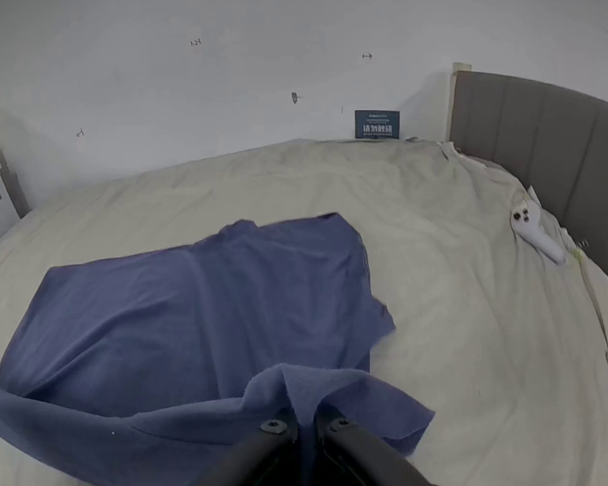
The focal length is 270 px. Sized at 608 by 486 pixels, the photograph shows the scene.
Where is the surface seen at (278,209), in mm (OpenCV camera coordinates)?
(-49, -65, 521)

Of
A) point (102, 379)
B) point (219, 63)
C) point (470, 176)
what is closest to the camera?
point (102, 379)

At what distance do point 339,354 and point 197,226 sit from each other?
375mm

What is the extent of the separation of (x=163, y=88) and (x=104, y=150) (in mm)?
403

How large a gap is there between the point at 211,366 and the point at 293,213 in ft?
1.030

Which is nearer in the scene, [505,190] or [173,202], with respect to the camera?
[505,190]

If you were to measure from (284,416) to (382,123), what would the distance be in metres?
1.109

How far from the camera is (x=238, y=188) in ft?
2.092

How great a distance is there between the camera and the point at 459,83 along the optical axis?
2.549 feet

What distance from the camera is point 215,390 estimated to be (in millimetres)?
237

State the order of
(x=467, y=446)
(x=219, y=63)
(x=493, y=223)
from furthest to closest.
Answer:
(x=219, y=63)
(x=493, y=223)
(x=467, y=446)

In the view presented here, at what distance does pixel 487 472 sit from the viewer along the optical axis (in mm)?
139

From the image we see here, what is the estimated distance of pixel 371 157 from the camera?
2.455 feet

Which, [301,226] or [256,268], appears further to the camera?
[301,226]

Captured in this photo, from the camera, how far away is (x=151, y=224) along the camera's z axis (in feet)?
1.789

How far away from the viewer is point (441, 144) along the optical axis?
0.840 metres

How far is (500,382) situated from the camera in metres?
0.205

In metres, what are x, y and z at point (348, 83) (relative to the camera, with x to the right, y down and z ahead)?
(0.160, -0.605, 0.925)

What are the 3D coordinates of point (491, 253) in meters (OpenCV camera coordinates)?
(0.286, 0.006, 0.358)

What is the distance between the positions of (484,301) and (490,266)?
7.5cm

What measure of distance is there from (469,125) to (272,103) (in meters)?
0.690

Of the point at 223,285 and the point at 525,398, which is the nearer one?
the point at 525,398

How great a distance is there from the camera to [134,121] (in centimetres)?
95.2
